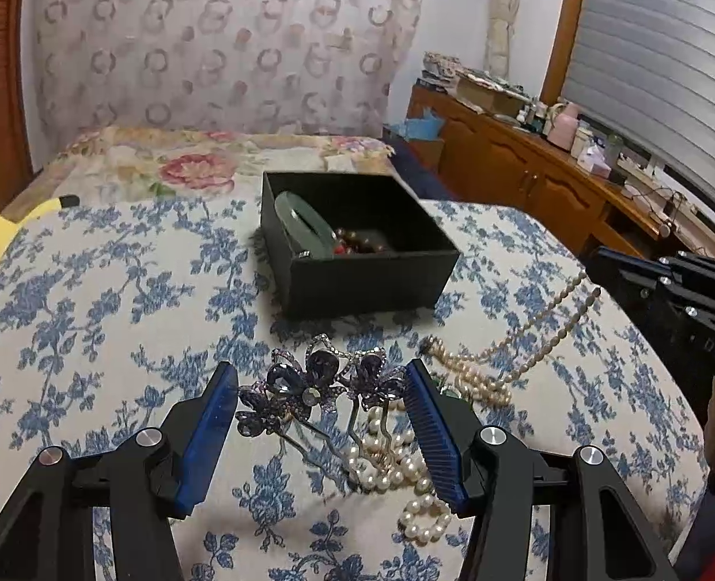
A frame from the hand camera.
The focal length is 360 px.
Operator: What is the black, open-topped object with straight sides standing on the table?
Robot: Box
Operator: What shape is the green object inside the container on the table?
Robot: It is a long, rounded oval.
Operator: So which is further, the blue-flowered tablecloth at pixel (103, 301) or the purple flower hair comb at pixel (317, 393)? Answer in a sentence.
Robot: Between the blue-flowered tablecloth at pixel (103, 301) and the purple flower hair comb at pixel (317, 393), the greater distance from the camera belongs to the blue-flowered tablecloth.
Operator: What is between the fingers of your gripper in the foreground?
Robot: A hair accessory with dark, jeweled flowers is between my gripper's fingers.
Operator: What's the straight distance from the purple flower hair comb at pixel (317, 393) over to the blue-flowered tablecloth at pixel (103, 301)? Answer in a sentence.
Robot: The Euclidean distance from the purple flower hair comb at pixel (317, 393) to the blue-flowered tablecloth at pixel (103, 301) measures 7.9 inches.
